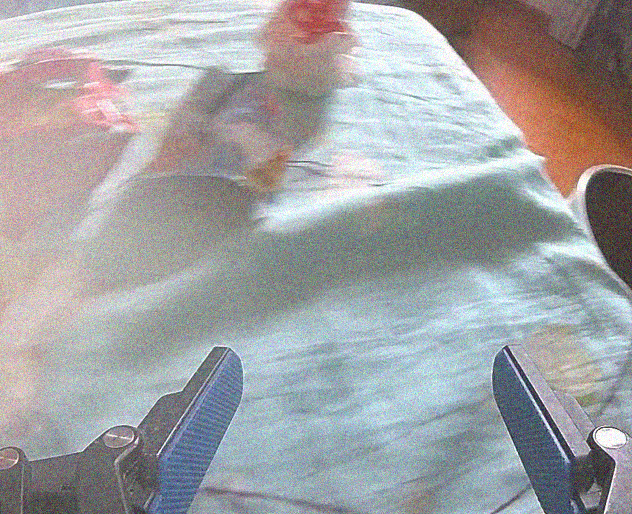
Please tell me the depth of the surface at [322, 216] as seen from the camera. 17.1cm.
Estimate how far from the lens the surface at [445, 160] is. 22.4cm.
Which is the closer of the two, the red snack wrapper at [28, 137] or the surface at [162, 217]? The red snack wrapper at [28, 137].
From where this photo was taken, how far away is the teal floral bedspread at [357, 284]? 16.6cm.
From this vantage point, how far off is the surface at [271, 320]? 15.2cm.
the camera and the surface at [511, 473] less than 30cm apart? Yep.
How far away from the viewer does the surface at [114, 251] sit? 16.0cm.
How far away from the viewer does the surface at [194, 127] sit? 17.3cm.
